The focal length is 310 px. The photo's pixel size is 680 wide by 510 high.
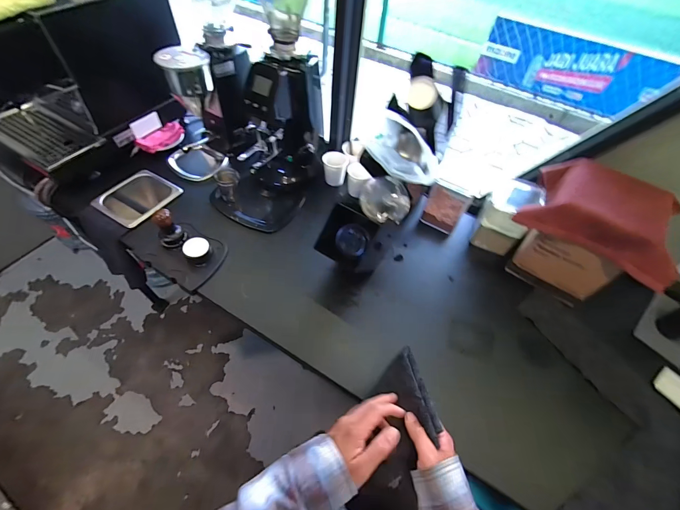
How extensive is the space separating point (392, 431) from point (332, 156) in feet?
2.417

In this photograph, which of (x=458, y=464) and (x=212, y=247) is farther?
(x=212, y=247)

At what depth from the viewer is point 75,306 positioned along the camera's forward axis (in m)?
1.682

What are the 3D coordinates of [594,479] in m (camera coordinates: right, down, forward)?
(0.451, 0.399, 0.553)

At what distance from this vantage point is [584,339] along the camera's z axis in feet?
2.246

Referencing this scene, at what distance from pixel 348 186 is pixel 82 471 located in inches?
59.91

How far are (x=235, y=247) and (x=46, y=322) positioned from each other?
60.33 inches

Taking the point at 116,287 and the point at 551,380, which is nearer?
the point at 551,380

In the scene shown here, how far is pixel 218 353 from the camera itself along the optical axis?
5.108 feet

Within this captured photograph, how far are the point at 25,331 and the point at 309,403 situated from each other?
4.836 feet

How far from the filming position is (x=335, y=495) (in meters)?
0.381

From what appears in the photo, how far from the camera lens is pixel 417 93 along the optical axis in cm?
56.5

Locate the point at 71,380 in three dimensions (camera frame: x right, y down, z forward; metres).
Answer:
(-1.260, 0.588, 1.462)

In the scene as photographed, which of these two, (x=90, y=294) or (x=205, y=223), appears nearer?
(x=205, y=223)

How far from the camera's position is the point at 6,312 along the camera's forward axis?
1.639m

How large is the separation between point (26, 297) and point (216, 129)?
1.622m

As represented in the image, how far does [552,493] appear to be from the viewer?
21.11 inches

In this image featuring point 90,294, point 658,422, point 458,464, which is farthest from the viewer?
point 90,294

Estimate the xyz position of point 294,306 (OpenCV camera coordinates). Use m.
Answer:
(-0.108, 0.123, 0.746)

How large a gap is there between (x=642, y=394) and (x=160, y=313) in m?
1.878

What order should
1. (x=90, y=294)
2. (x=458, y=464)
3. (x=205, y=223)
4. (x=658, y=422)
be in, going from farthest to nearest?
1. (x=90, y=294)
2. (x=205, y=223)
3. (x=658, y=422)
4. (x=458, y=464)

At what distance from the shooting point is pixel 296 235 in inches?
32.23

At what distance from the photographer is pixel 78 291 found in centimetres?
174.1
